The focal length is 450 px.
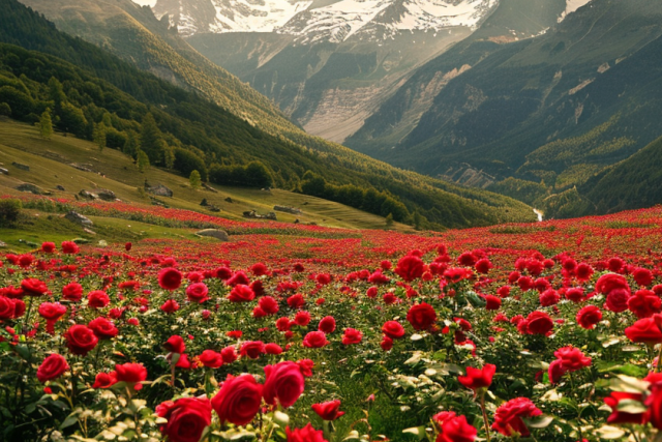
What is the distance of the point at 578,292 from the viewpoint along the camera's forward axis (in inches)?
179

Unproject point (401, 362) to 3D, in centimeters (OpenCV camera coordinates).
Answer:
(84, 165, 503)

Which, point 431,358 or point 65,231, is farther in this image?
point 65,231

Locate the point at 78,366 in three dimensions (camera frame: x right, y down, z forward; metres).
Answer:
(-1.97, 1.17, 3.73)

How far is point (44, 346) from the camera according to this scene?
155 inches

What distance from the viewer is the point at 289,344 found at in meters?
6.12

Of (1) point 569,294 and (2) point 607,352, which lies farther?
(1) point 569,294

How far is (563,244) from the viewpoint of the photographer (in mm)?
18976

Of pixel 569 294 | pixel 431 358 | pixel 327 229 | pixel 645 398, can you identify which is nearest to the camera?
pixel 645 398

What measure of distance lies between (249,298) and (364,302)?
315 cm

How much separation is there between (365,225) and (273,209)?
52.7 feet

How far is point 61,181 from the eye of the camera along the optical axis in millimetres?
58507

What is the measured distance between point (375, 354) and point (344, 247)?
59.0 feet

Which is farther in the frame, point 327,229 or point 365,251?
point 327,229

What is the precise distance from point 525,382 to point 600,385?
2.66 metres

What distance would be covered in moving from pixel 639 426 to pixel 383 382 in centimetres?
426

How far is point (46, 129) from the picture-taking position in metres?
82.8

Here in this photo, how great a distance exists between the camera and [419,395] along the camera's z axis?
142 inches

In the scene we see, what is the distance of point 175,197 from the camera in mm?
74659

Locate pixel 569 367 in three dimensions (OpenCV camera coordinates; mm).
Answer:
(1572, 969, 2739)

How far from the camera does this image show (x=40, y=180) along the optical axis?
180 ft

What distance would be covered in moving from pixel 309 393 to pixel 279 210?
75183 millimetres

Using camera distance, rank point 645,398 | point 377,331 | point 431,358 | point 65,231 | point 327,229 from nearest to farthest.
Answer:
point 645,398
point 431,358
point 377,331
point 65,231
point 327,229
